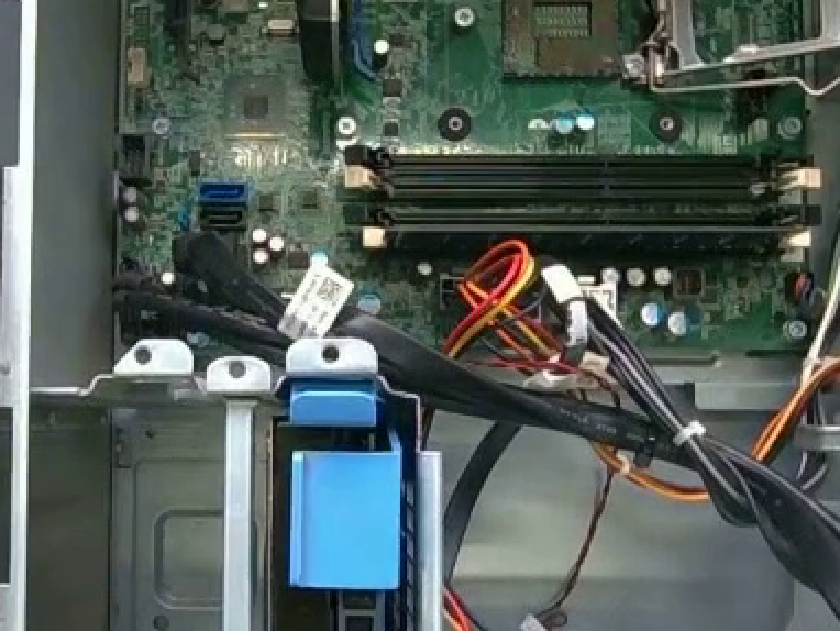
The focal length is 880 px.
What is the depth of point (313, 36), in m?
0.26
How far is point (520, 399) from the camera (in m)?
0.24
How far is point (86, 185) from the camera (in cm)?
26.6
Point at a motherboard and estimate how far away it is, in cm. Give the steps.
Pixel: (388, 75)
Endpoints: (122, 100), (805, 100)
Apparent size = 805 - 122 = 683 px
Real size ~ 24.4 cm
Distance from the camera = focal length * real size / apparent size = 880 * 24.4 / 683 = 31.4 cm
